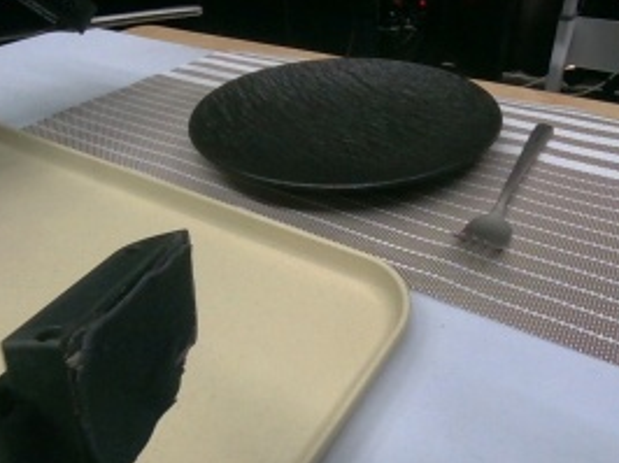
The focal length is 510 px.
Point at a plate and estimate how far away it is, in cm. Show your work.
Location: (345, 124)
Opposite edges: (189, 124), (499, 124)
Apparent size = 499 - 189 = 310 px
Physical size ~ 20.1 cm
Distance = focal length * physical size / apparent size = 510 * 20.1 / 310 = 33.1 cm
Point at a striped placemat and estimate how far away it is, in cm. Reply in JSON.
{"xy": [608, 189], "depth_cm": 29.9}
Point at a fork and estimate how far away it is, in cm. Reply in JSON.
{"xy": [485, 233], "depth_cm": 26.5}
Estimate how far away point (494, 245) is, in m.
0.257
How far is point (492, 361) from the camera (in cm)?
20.0
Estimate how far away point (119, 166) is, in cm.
30.2
